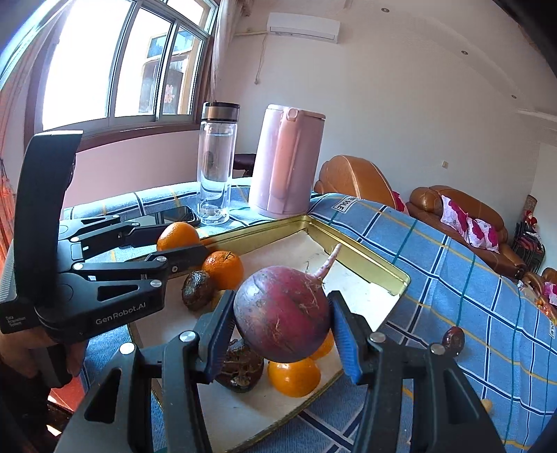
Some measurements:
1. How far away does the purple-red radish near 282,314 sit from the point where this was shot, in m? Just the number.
0.089
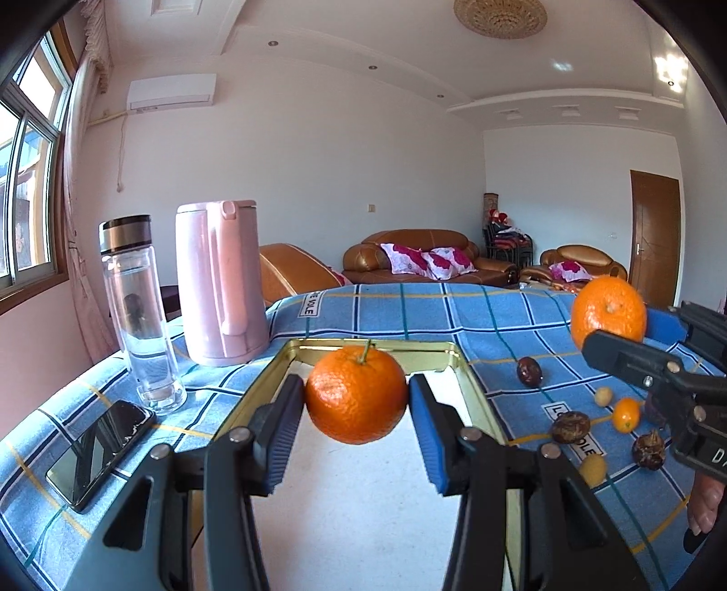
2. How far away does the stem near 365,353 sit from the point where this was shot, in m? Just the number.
0.119
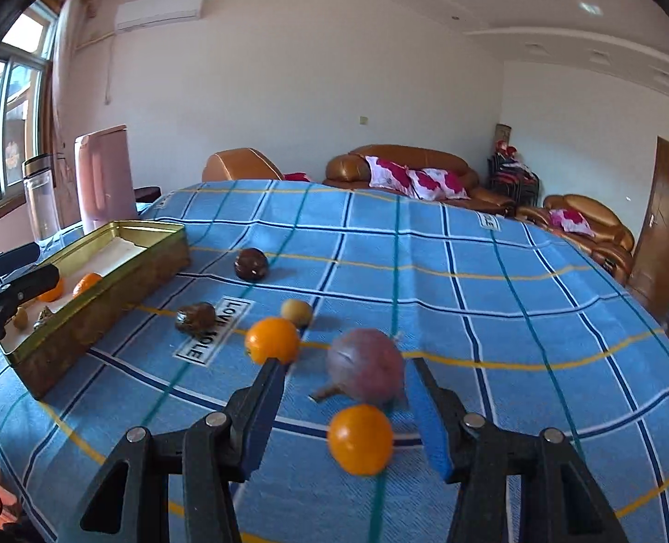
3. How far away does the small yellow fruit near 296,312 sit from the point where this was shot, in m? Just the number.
0.238
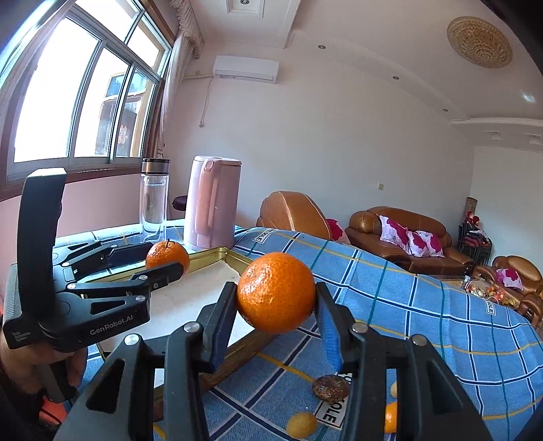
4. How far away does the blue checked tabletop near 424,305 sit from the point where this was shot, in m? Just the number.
0.318
